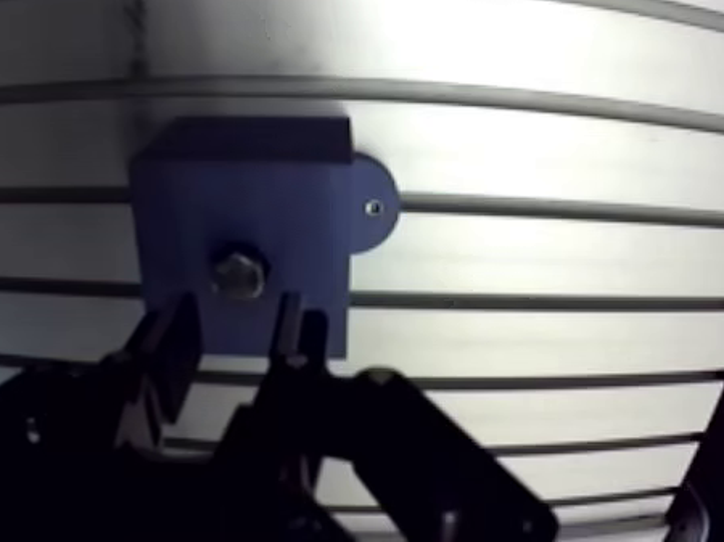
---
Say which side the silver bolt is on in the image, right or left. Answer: left
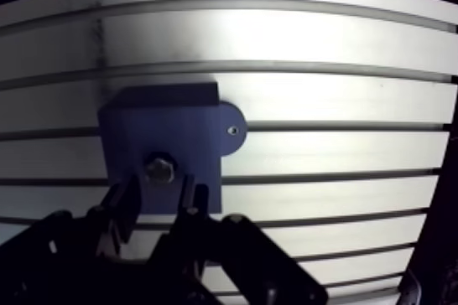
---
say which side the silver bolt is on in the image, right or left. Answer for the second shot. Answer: left
